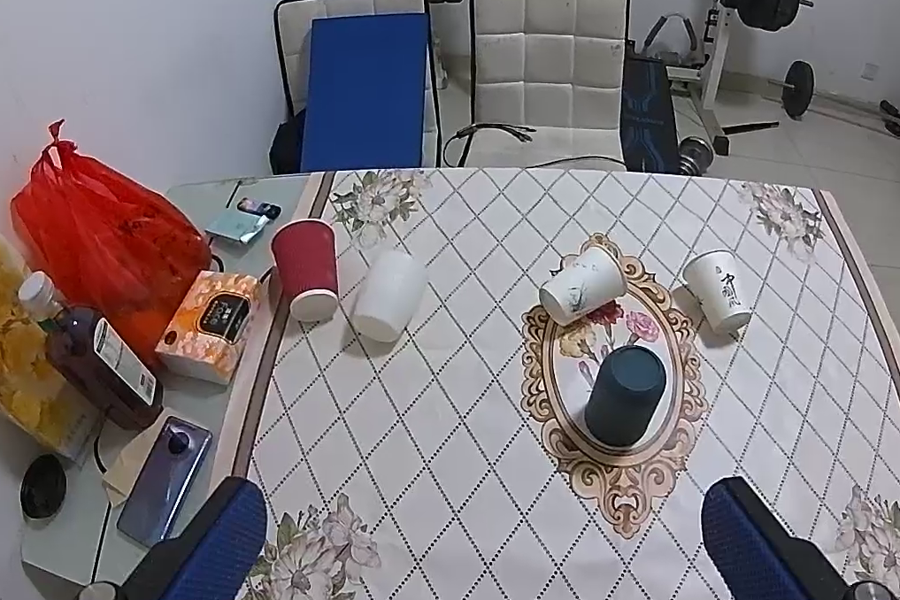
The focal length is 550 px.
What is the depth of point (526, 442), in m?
0.562
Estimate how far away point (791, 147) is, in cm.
211.2
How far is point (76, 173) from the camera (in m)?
0.506
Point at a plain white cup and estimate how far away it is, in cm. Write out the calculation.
Location: (390, 294)
Edges: (369, 337), (410, 255)
Apparent size = √((410 − 369)² + (337 − 255)²) = 92 px
Actual size ≈ 10.8 cm
Depth = focal length × actual size ÷ apparent size = 550 × 10.8 ÷ 92 = 64.6 cm
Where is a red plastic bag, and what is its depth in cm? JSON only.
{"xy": [115, 246], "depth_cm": 55.6}
